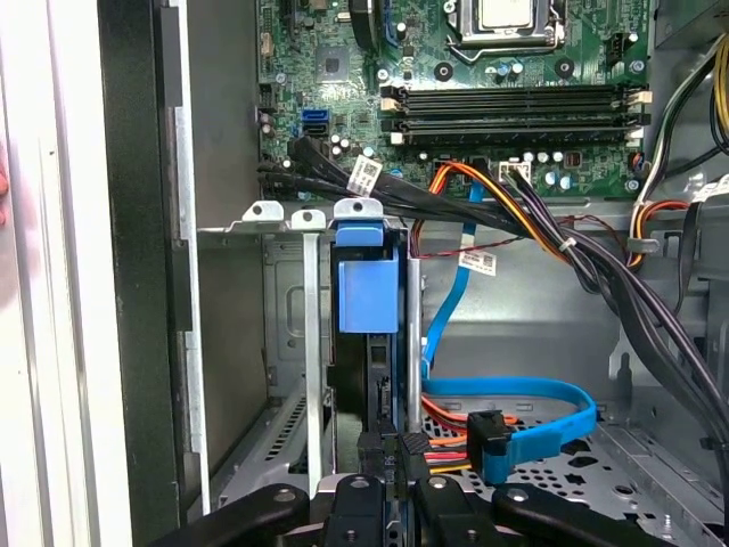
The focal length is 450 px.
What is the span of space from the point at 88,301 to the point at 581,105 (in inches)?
14.60

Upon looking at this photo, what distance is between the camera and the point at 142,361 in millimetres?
154

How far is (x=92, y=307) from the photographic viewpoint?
341mm

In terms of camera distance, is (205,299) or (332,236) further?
(205,299)

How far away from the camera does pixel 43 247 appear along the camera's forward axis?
1.114 feet

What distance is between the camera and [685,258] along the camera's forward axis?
0.730ft

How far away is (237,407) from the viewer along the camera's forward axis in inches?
9.95

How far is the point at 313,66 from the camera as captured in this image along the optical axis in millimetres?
293

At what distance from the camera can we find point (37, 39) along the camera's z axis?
32.5cm

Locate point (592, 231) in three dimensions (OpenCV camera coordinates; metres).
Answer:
(0.153, -0.032, 0.297)

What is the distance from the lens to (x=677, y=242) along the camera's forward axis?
0.241 m

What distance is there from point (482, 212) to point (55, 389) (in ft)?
1.134

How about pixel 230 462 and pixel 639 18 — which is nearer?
pixel 230 462

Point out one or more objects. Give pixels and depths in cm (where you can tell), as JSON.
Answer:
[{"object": "metal drive cage", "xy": [292, 309], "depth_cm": 32.3}, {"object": "disk", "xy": [367, 291], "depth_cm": 16.2}, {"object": "blue data cable", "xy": [550, 440]}]

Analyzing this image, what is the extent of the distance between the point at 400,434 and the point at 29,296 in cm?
33.5

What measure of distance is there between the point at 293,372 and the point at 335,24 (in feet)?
0.774

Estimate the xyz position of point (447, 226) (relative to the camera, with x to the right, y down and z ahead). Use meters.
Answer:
(0.056, -0.036, 0.299)
